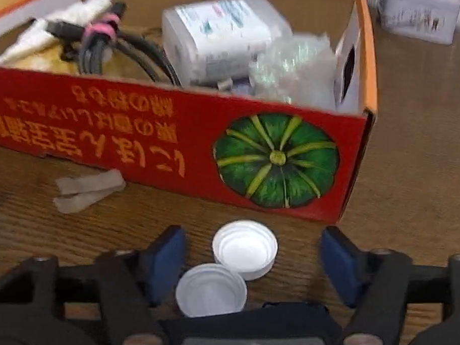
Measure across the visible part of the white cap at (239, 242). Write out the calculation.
Physical size ≈ 3.0 cm
Edge pixels: (218, 230), (273, 263)
Size in pixels = sqrt((273 - 218)^2 + (263 - 230)^2) = 64 px
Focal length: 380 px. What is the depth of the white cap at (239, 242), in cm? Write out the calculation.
Depth = focal length * physical size / size in pixels = 380 * 3.0 / 64 = 17.8 cm
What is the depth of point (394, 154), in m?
0.250
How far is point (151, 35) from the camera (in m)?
0.391
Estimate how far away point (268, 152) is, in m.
0.171
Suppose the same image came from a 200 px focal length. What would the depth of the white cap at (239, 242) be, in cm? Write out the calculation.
Depth = focal length * physical size / size in pixels = 200 * 3.0 / 64 = 9.4 cm
